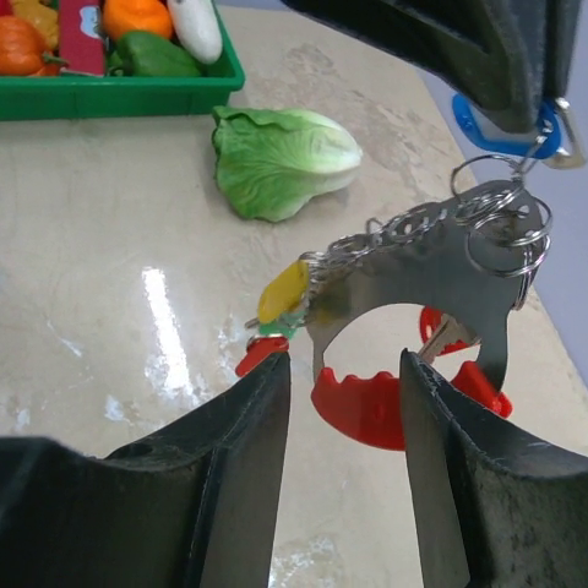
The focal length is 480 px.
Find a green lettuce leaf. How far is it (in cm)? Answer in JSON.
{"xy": [279, 158], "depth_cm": 52.4}
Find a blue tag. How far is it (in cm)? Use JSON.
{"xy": [480, 131], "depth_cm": 15.7}
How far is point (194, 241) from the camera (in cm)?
52.8
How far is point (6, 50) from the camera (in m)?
0.46
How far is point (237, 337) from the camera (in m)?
0.50
